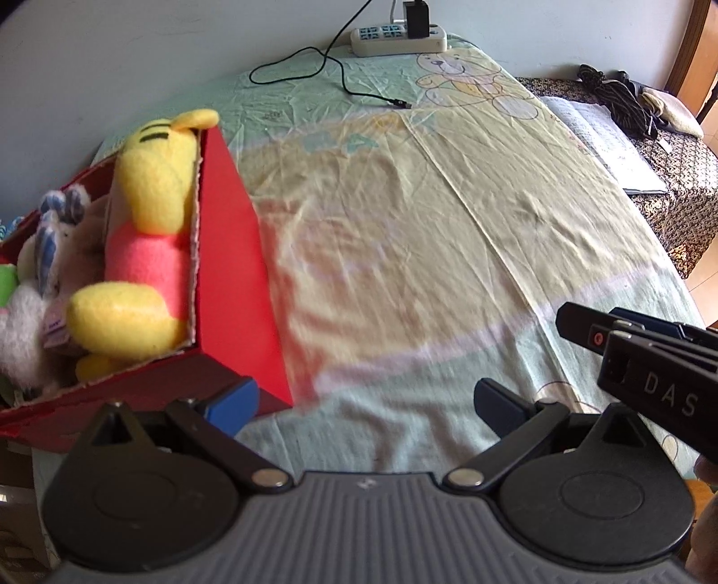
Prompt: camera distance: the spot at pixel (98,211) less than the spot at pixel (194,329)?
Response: Nope

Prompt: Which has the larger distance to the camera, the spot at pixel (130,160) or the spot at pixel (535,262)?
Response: The spot at pixel (535,262)

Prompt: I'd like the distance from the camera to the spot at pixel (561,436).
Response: Around 7.6 centimetres

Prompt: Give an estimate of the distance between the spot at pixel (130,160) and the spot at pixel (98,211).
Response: Around 12.4 centimetres

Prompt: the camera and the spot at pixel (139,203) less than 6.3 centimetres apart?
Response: Nope

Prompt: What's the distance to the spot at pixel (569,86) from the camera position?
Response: Around 63.9 centimetres

